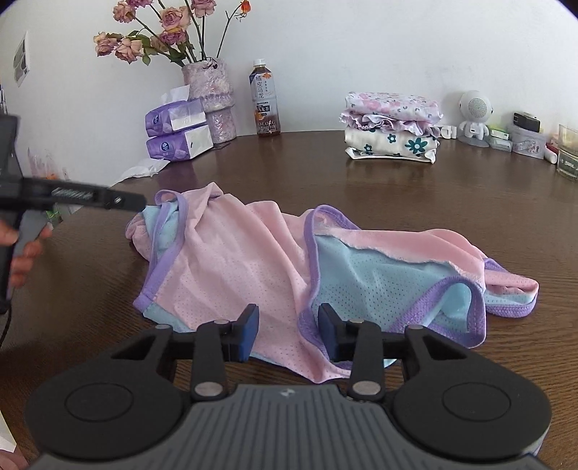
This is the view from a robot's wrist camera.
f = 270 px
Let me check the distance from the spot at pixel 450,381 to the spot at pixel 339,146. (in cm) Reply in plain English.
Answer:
About 51.3 centimetres.
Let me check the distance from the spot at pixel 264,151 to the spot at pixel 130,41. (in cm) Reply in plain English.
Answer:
About 46.3 centimetres.
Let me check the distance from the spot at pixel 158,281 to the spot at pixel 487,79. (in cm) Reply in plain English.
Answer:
About 77.9 centimetres.
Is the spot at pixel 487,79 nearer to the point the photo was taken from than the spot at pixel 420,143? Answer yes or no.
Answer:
no
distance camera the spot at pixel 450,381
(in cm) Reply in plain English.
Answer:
I'd say 5.2 centimetres.
